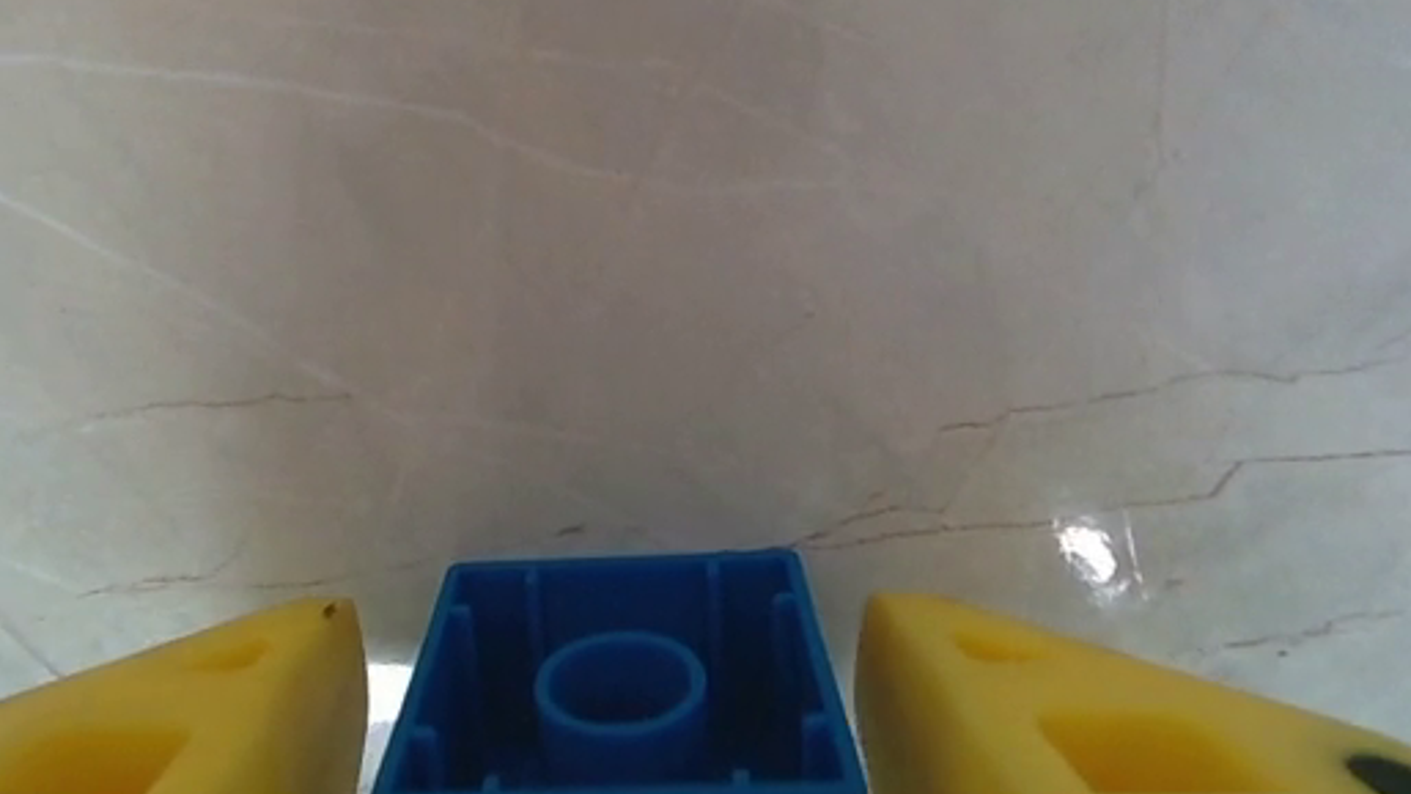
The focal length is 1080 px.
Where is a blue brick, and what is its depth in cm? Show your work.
Location: (619, 751)
Edges: (399, 726), (846, 726)
Apparent size = 846 - 399 = 447 px
Physical size ~ 3.2 cm
Distance from the camera = focal length * physical size / apparent size = 1080 * 3.2 / 447 = 7.7 cm
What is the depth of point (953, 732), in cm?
7.1
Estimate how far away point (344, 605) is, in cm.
8.8
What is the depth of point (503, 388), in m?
0.094
